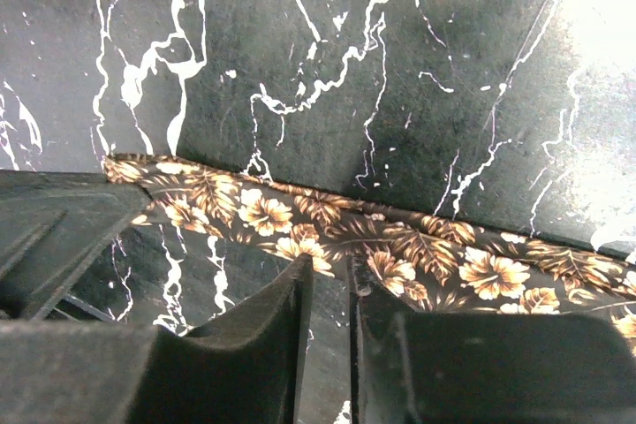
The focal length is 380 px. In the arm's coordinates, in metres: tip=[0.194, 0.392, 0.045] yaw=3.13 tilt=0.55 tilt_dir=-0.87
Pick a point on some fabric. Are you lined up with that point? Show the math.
Fabric: at (457, 267)
Where the gripper would land: (343, 240)
Offset right in the picture ~ 0.048 m
Offset up in the picture ~ -0.001 m
Picture right, in the arm's axes = (cos(yaw), sin(yaw)) = (cos(3.13), sin(3.13)) = (-1.000, 0.012)
Picture up, in the arm's axes = (-sin(yaw), cos(yaw)) = (-0.012, -1.000)
Move = offset right * picture right + offset up * picture up = 0.048 * (-1.000, 0.012) + (-0.001) * (-0.012, -1.000) = (-0.048, 0.002) m
Target = tip + move = (0.194, 0.392) + (-0.048, 0.002) = (0.146, 0.394) m
Distance to move = sqrt((-0.048)**2 + 0.002**2) = 0.048 m
Lined up (within 0.02 m)? 0.048 >= 0.02, so no
